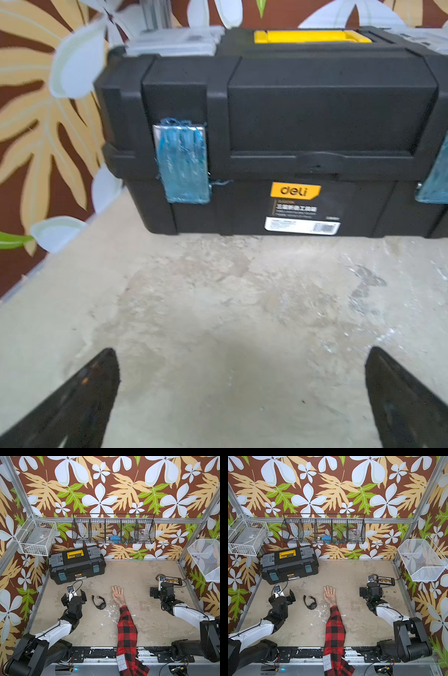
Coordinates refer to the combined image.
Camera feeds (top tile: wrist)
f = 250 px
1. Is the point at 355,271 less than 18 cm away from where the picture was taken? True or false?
false
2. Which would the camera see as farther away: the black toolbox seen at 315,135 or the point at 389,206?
point at 389,206
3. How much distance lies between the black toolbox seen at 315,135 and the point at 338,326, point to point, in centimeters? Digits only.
16.6
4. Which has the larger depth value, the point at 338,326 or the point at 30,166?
point at 30,166
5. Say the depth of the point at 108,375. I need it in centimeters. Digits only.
9.3
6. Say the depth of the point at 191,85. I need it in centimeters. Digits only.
20.3
